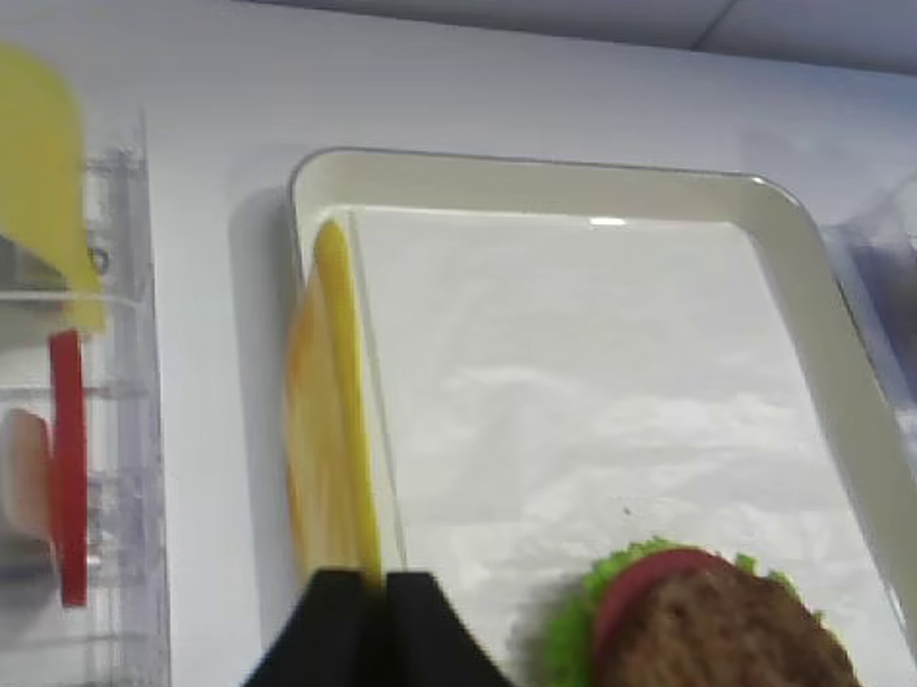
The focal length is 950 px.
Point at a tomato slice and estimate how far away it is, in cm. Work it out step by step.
Position in the image: (64, 467)
Opposite edges: (68, 331), (68, 604)
Apparent size = 604 - 331 = 273 px
Real size: about 7.8 cm
Depth = focal length * real size / apparent size = 950 * 7.8 / 273 = 27.1 cm
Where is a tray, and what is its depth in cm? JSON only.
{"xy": [521, 167], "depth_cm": 41.4}
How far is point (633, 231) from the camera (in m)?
0.445
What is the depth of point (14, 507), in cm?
26.0
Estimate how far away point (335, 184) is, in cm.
39.8
